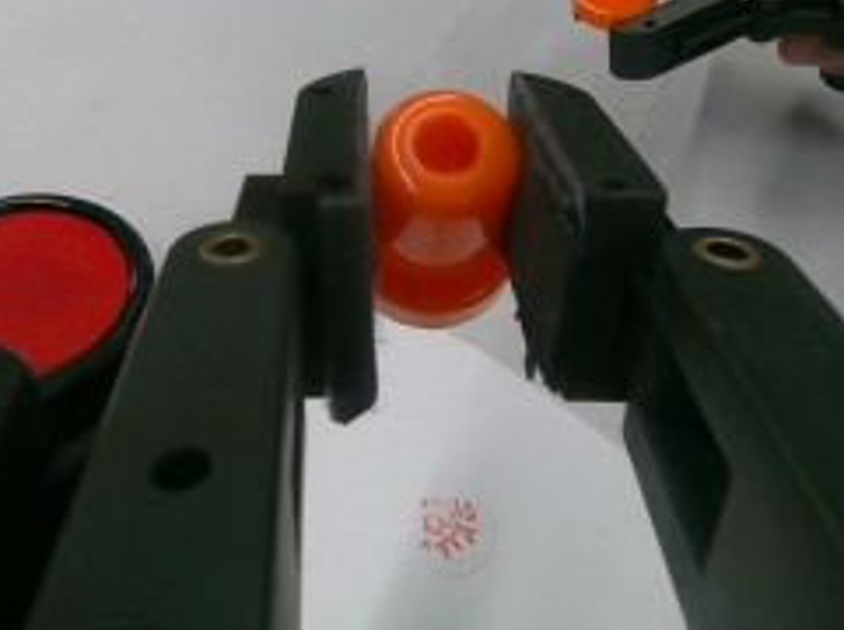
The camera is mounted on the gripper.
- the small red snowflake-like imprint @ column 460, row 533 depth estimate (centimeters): 19.4
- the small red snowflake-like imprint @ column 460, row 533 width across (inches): 0.8
